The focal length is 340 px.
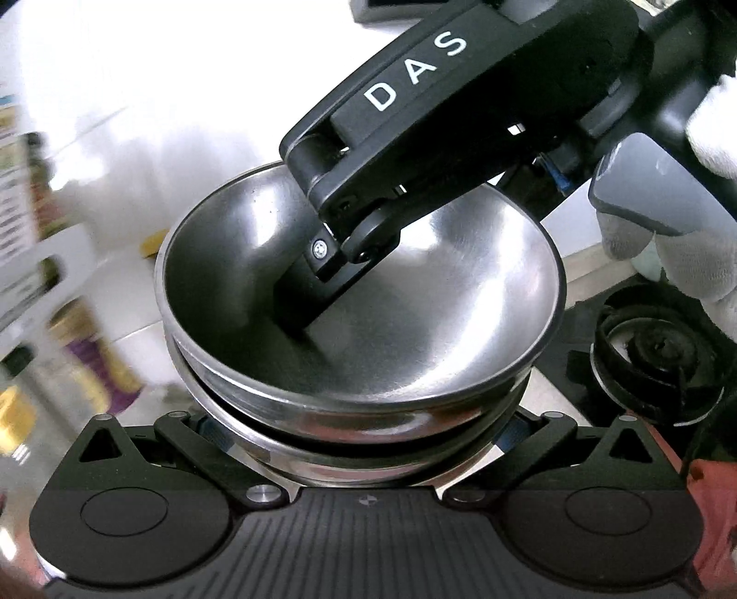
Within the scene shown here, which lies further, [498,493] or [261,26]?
[261,26]

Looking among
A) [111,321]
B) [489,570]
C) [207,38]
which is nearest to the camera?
[489,570]

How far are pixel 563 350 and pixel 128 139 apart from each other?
563 millimetres

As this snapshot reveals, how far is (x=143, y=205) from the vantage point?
328 mm

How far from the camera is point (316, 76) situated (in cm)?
34.1

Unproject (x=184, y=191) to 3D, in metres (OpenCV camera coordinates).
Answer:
(-0.208, -0.135, 0.341)

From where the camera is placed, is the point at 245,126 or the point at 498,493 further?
the point at 245,126

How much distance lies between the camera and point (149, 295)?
366 millimetres

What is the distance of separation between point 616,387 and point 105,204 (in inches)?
23.29

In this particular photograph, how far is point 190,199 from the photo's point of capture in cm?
34.7

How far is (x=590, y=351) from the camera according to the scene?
1.084 feet

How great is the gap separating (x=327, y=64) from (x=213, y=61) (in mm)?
138

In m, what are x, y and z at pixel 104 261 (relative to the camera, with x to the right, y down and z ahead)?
(-0.320, -0.059, 0.331)

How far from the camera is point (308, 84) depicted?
0.342 meters

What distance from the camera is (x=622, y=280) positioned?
42.7cm

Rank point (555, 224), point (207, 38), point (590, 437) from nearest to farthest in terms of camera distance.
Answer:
point (590, 437), point (207, 38), point (555, 224)

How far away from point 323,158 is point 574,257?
579 mm

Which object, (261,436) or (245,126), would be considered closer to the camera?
(261,436)

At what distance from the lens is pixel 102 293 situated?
1.129 ft

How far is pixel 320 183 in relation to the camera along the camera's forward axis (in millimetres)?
82

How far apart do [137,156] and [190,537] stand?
1.349ft

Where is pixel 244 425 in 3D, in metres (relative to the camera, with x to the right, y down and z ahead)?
(-0.030, 0.028, 0.078)

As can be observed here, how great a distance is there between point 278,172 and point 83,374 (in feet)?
0.637
